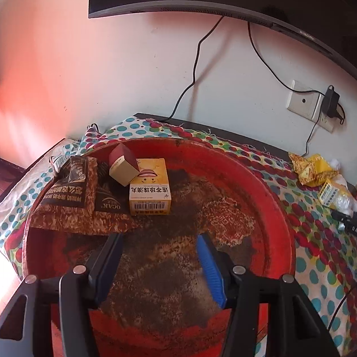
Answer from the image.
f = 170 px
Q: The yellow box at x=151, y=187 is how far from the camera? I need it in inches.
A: Around 8 in.
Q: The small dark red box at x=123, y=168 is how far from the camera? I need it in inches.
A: Around 8 in.
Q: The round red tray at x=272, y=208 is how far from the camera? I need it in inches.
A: Around 9 in.
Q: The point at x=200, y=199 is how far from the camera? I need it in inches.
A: Around 10 in.
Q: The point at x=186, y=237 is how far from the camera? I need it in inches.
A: Around 8 in.
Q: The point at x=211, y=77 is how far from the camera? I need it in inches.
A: Around 15 in.
